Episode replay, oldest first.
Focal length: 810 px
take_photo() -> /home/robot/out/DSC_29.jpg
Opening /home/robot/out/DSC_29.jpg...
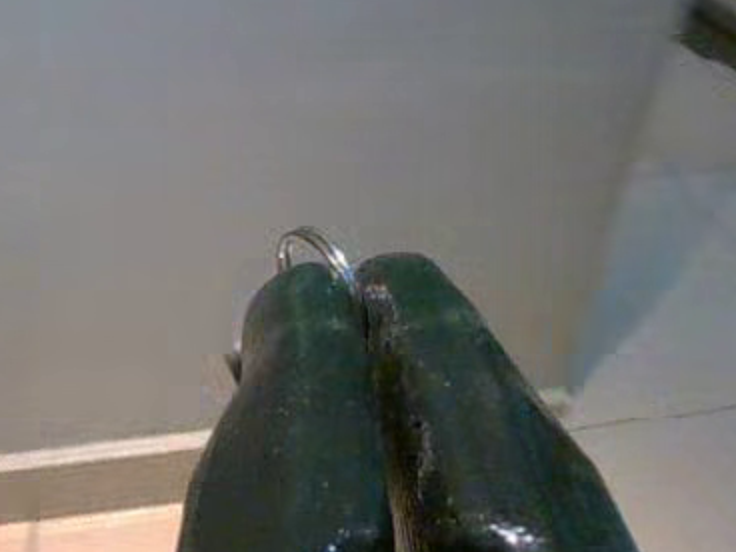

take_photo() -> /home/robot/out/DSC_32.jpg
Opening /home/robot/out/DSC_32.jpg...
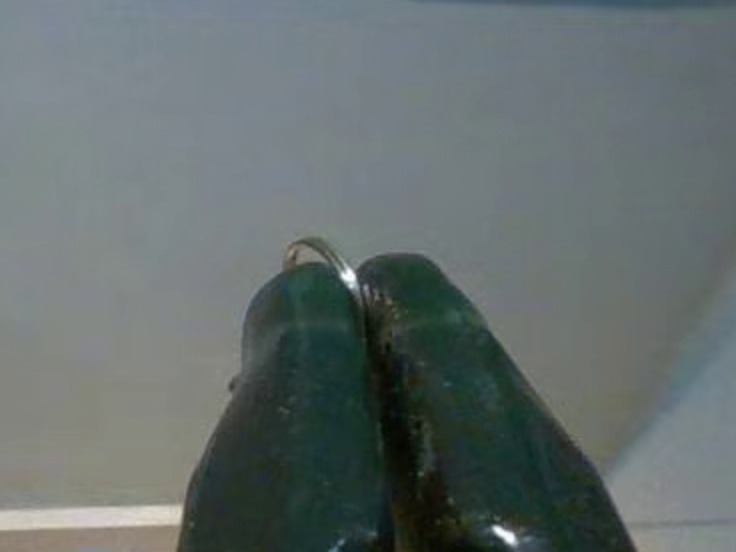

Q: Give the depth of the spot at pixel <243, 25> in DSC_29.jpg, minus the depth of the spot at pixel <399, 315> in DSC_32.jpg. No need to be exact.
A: 46 centimetres
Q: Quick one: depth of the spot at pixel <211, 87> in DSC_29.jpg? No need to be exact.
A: 57 centimetres
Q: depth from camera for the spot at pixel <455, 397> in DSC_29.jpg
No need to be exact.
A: 7 centimetres
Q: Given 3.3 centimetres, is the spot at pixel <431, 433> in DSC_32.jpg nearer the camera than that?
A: no
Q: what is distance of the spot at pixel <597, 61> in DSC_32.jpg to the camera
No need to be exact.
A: 44 centimetres
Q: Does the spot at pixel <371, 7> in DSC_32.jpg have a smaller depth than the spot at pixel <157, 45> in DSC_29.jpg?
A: yes
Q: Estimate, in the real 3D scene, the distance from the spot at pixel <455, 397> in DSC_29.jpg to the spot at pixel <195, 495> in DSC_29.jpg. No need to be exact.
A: 2 centimetres
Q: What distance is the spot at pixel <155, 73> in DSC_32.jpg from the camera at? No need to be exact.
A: 41 centimetres
